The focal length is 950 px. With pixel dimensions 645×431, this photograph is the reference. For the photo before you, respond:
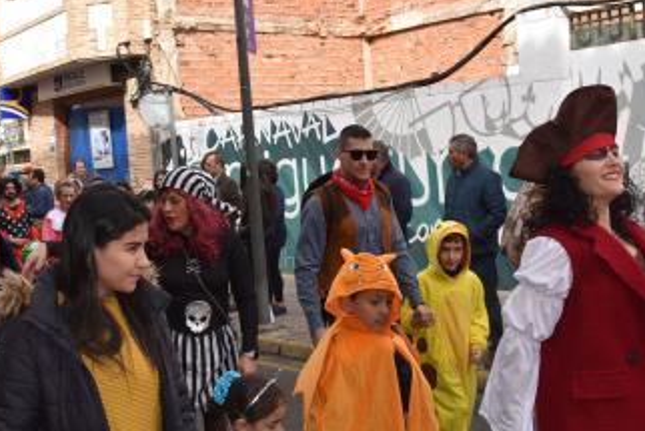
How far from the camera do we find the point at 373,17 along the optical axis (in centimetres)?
1947

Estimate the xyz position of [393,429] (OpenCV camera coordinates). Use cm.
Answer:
(27, 82, 366)

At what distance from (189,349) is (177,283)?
0.33 metres

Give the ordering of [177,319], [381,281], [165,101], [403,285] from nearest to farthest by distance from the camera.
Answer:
[381,281] → [177,319] → [403,285] → [165,101]

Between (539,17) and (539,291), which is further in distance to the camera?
(539,17)

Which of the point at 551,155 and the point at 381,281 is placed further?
the point at 381,281

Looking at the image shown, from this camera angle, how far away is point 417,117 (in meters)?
12.1

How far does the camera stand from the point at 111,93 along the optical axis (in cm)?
1884

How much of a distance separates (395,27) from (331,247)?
13.8m

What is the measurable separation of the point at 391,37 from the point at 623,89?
31.4 feet

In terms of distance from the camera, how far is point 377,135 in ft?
41.7

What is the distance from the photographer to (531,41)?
10648mm

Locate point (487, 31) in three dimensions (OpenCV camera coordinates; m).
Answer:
(2.91, -3.26, 17.08)

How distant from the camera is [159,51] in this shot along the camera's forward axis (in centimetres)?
1706

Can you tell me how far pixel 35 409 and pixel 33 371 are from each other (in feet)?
0.36

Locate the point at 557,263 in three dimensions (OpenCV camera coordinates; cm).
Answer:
(74, 15, 303)

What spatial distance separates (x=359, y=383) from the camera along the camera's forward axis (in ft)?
12.2

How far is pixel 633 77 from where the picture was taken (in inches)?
393

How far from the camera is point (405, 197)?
27.9ft

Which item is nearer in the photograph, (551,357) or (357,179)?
(551,357)

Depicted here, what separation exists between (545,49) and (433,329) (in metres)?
5.80

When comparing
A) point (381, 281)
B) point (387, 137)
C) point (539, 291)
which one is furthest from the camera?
point (387, 137)

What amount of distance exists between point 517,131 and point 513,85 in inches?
20.5
